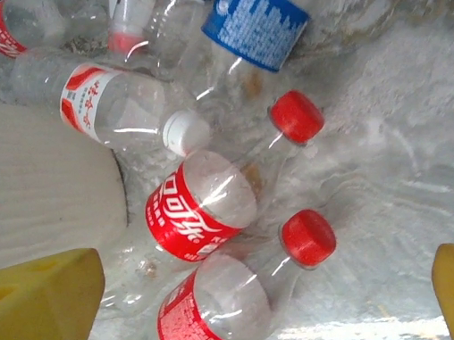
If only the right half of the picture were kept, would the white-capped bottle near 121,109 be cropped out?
yes
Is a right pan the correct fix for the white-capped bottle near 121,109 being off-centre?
no
